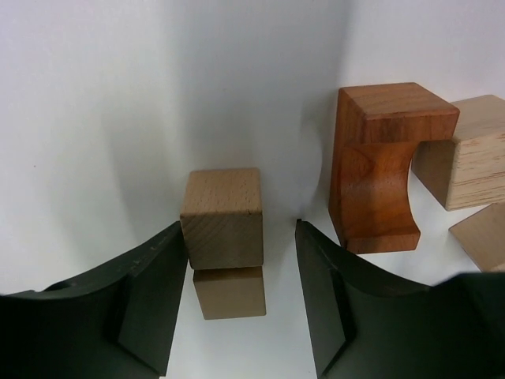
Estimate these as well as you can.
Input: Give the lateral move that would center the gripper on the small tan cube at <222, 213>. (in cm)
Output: left by 0.5
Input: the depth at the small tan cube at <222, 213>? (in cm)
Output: 11.0
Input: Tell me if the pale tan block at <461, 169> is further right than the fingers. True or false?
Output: True
